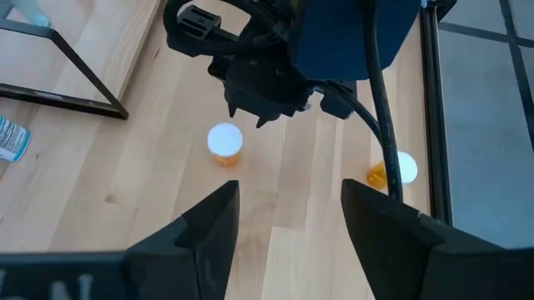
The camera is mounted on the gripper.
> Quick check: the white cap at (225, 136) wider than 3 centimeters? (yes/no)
Yes
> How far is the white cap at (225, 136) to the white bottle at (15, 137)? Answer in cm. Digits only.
28.8
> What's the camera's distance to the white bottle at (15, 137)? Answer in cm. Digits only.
35.9
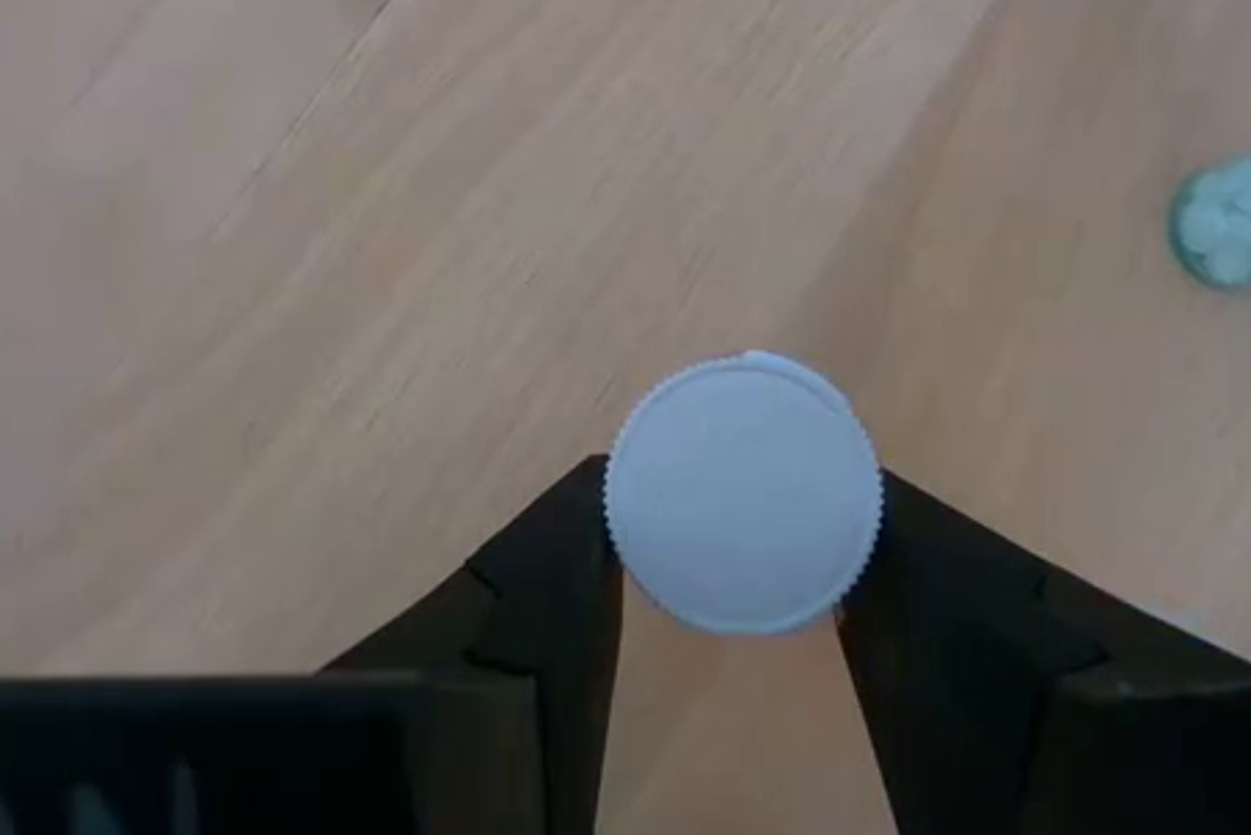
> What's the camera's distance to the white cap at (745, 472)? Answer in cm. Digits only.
8.8
